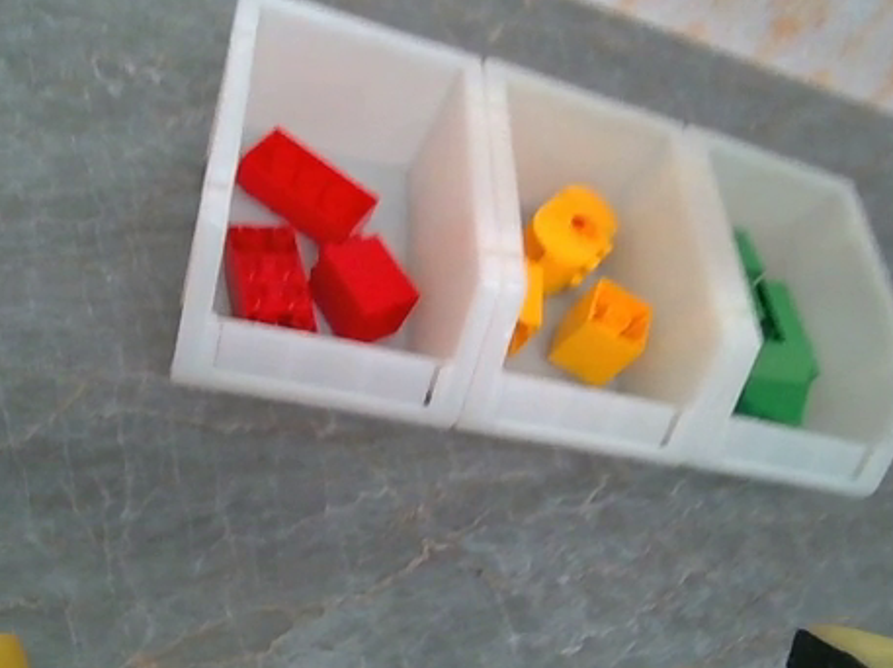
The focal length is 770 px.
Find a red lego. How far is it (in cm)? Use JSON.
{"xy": [282, 174], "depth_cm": 37.3}
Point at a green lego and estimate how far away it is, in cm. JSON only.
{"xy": [774, 395], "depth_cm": 40.1}
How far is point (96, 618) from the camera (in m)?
0.273
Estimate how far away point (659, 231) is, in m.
0.402
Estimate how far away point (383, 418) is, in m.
0.354
